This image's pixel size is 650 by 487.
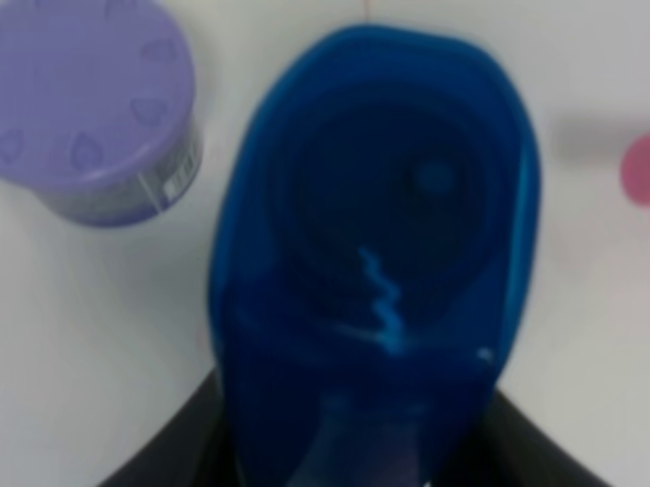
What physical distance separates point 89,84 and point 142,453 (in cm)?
12.8

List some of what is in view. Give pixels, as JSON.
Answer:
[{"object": "blue cap", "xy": [376, 255]}]

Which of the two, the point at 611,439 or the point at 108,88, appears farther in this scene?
the point at 611,439

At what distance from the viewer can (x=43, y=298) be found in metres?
0.216

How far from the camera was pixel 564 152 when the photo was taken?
0.811 ft

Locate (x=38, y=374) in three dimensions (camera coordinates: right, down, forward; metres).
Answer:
(-0.095, 0.043, 0.207)

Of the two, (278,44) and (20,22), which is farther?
(278,44)

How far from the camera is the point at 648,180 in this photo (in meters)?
0.198

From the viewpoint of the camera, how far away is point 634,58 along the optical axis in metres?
0.265

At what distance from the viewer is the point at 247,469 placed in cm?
10.8

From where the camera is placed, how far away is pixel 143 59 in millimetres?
183

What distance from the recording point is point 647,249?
0.234m

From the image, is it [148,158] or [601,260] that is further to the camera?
[601,260]

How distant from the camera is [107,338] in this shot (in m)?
0.212

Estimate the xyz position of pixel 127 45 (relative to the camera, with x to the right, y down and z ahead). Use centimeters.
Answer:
(-5.8, -6.0, 18.4)

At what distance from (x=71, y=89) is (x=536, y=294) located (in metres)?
0.170

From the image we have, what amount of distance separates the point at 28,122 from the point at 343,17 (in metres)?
0.144

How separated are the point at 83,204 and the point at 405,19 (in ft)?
0.521
